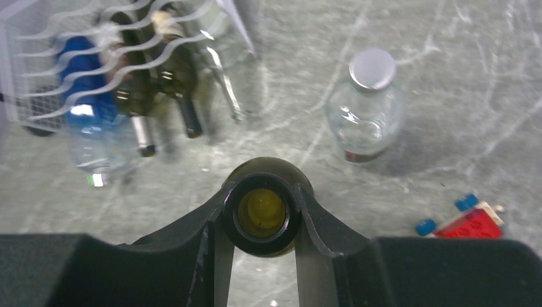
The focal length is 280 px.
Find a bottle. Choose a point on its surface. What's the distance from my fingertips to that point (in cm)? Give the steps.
Where the fingertips would meet: pixel (265, 187), depth ≈ 14.9 cm
Bottle: pixel (379, 107), depth ≈ 26.8 cm
Forward = object depth − fingertip depth = 26.8 − 14.9 = 11.9 cm
Right of the fingertips ≈ 10.6 cm
Down from the fingertips ≈ -6.2 cm
Total distance = √(forward² + right² + down²) = √(11.9² + 10.6² + (-6.2)²) = 17.1 cm
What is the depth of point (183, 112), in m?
0.465
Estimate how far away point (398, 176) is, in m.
0.415
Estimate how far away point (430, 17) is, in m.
0.445
